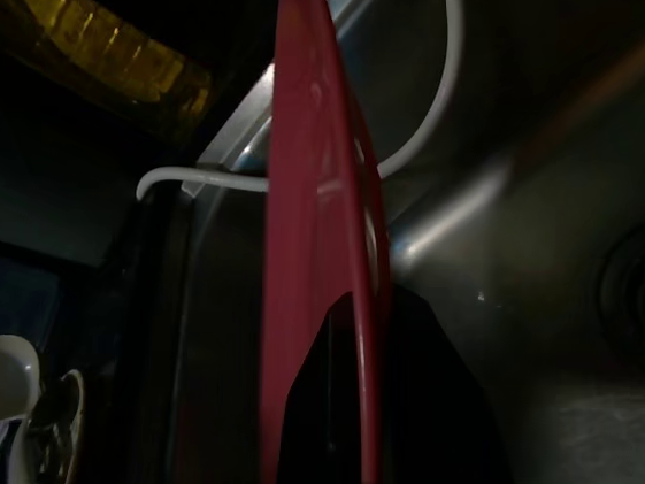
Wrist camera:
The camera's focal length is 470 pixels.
the camera and the surface at (563,417) more than 50 centimeters apart?
Options: No | Yes
Answer:
No
How much distance lies between the surface at (492,182) and the surface at (635,263), point to point?
Options: 2 centimeters | 6 centimeters | 3 centimeters | 12 centimeters
Answer:
12 centimeters
What is the distance between the camera and the surface at (243,155)?
Options: 24 centimeters | 10 centimeters | 15 centimeters | 36 centimeters
Answer:
36 centimeters
How far from the camera would you say the surface at (635,263) is?
Options: 70 centimeters | 108 centimeters | 29 centimeters | 45 centimeters
Answer:
29 centimeters
What's the 3D distance the surface at (243,155) to the surface at (563,417)?
Options: 29 centimeters | 78 centimeters | 48 centimeters | 126 centimeters
Answer:
29 centimeters
